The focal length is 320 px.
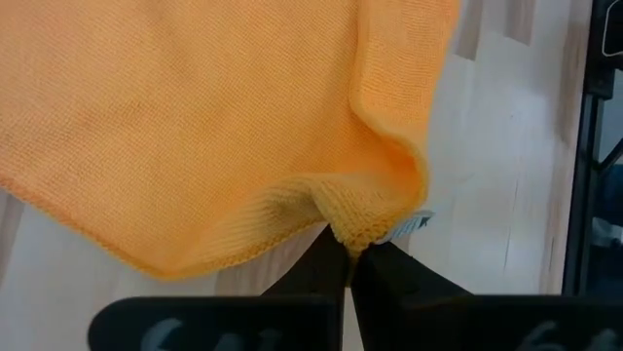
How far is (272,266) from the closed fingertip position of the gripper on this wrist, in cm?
7.0

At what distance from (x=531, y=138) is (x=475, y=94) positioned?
5.4 centimetres

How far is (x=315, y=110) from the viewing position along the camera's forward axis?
17.4 cm

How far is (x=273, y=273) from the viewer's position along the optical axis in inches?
6.52

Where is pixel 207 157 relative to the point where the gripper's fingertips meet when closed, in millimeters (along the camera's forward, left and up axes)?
(48, 63, 30)

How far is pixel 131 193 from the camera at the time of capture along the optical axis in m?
0.15

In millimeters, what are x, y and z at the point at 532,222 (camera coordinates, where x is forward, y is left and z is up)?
(216, -151, -30)

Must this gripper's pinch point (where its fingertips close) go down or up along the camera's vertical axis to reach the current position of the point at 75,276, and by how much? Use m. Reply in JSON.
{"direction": "down", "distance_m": 0.025}

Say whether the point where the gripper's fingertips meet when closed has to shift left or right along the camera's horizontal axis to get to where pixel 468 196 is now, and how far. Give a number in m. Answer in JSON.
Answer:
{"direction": "right", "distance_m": 0.089}

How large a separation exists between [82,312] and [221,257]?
6.7 cm

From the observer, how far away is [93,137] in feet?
0.47

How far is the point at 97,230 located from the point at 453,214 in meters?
0.19

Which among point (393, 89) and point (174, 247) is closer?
point (174, 247)

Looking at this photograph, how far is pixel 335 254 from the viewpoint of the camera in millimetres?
77

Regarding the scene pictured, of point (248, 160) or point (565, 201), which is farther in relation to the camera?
point (565, 201)

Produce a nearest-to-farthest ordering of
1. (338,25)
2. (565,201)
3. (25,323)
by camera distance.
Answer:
(25,323) → (338,25) → (565,201)

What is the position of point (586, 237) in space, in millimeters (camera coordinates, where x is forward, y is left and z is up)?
(228, -199, -42)

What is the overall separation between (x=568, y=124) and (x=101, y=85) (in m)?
0.30

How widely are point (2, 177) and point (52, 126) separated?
0.093 feet

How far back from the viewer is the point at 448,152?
0.20 metres

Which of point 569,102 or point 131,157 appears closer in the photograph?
point 131,157

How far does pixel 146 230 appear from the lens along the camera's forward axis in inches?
5.82

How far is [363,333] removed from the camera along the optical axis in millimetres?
84

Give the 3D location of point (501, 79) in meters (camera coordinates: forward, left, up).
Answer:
(0.214, -0.128, 0.068)

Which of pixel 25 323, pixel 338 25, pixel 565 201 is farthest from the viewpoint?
pixel 565 201

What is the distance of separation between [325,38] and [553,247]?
210 millimetres

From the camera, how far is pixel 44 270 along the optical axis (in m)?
0.14
